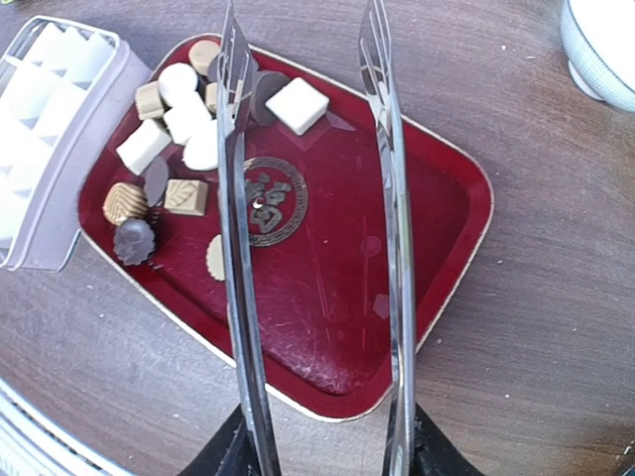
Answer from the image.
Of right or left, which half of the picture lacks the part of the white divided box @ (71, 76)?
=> Right.
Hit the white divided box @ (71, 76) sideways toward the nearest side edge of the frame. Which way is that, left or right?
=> Left.
